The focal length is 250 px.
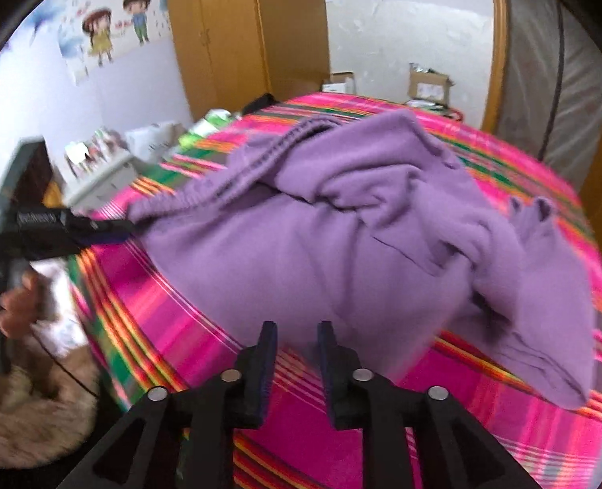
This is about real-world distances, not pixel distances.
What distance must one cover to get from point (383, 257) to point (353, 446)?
0.436 ft

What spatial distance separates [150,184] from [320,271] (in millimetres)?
330

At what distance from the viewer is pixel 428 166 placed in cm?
17.5

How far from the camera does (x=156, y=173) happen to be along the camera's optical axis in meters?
0.367

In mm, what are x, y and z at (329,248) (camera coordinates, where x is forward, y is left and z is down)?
(185, -21, 3)

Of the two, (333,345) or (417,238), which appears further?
(417,238)

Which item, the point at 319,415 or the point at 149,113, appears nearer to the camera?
the point at 319,415

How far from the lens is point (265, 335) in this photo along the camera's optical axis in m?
0.099

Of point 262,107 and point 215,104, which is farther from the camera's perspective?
point 215,104

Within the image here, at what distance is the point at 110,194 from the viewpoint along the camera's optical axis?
0.888 metres

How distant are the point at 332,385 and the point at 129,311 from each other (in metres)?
0.199

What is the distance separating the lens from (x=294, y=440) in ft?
0.358

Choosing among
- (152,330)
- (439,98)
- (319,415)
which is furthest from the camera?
(439,98)

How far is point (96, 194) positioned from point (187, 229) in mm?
1056

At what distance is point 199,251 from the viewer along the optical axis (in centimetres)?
20.7

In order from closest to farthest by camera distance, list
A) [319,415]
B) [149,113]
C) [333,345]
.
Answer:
[333,345]
[319,415]
[149,113]

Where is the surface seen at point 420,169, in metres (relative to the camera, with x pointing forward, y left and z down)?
(0.177, -0.097, -0.063)

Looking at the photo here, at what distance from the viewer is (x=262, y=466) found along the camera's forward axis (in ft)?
0.318

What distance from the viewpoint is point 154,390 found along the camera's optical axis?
0.193 feet

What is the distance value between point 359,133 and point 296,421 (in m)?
0.212

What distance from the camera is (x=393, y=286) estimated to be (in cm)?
16.1

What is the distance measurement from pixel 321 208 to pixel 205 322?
132mm

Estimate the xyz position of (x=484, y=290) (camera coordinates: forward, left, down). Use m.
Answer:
(0.120, -0.115, 0.026)
